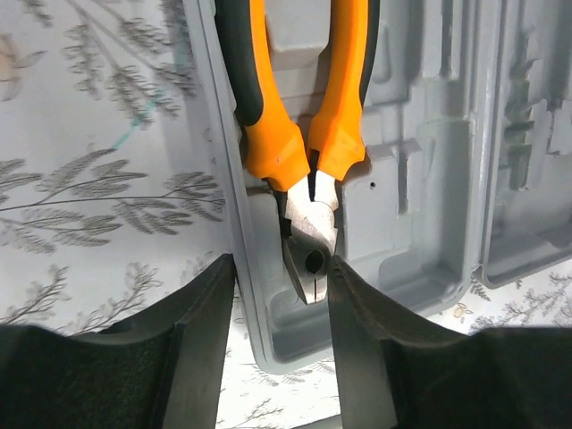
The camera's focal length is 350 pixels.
sideways alignment to the shallow grey plastic tray seen at x=459, y=196 (cm; positive means left): -8.9
depth at the shallow grey plastic tray seen at x=459, y=196 (cm): 17.1
the pliers seen at x=277, y=158 distance along gripper axis (cm): 1.5
